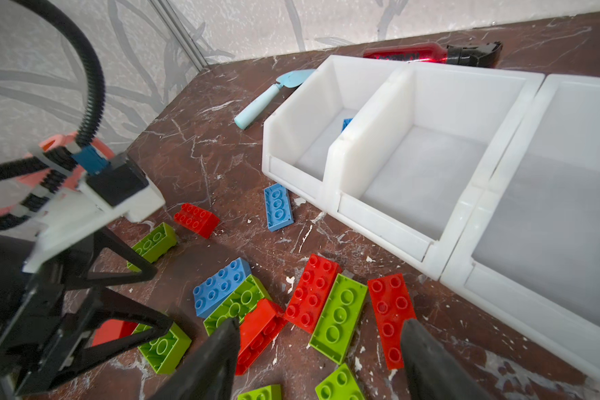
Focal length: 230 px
### If you use the studs-up blue brick at (215, 289) as a reference, is the lime green lego at (342, 310) on the left or the right in the photo?
right

### Would the fingertips overshoot the studs-up blue brick at (215, 289) if the gripper advanced 0.2 m? True or false?
true

